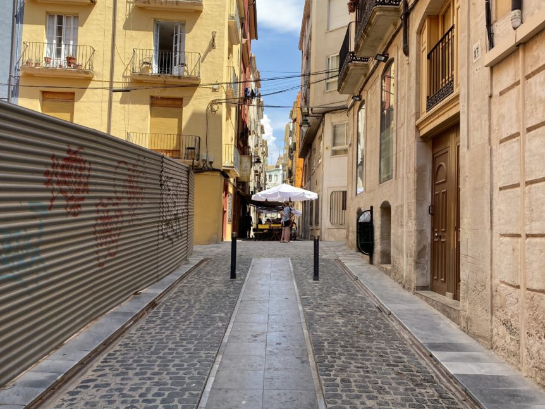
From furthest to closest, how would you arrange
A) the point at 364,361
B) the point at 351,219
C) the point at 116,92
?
the point at 116,92, the point at 351,219, the point at 364,361

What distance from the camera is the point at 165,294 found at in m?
8.61

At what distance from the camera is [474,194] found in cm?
596

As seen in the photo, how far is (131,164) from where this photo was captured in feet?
26.3

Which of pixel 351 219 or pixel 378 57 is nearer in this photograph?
pixel 378 57

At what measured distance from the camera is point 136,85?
2085 cm

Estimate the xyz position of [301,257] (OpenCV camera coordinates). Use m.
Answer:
(0.87, 1.59, 14.06)

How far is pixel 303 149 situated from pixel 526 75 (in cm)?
3160

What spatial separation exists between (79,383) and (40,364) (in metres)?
0.52

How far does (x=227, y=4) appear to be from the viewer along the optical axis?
21.9 metres

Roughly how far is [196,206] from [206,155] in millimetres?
2270

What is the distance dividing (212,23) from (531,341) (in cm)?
1999

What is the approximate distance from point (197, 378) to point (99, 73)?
63.3 ft

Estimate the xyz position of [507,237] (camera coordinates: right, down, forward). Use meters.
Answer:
(2.63, 0.37, 5.16)

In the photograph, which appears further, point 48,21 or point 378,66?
point 48,21

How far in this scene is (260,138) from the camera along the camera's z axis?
63650 mm

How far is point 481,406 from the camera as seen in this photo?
12.9 ft

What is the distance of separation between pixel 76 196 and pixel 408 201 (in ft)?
20.1

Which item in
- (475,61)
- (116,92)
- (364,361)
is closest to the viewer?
(364,361)

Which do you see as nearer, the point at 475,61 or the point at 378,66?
the point at 475,61

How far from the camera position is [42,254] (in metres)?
5.01

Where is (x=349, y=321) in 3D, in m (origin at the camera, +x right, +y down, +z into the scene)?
(1.15, 1.74, 6.91)

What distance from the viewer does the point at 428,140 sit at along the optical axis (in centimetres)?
892
